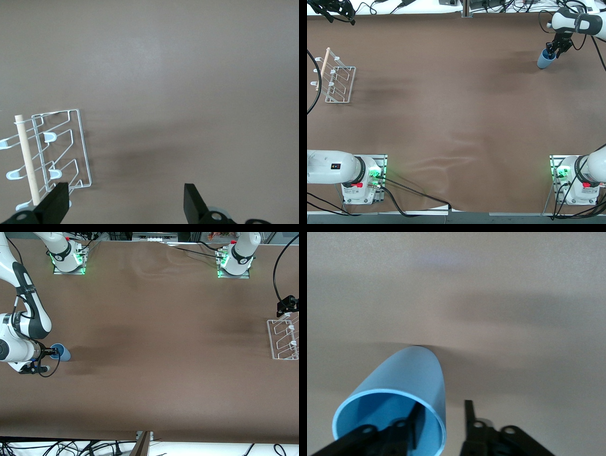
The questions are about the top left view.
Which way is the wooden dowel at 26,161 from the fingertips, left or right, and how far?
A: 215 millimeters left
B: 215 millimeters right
A
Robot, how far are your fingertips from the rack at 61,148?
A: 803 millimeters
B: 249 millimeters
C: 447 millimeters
C
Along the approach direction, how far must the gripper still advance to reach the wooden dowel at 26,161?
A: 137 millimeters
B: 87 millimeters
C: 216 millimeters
C
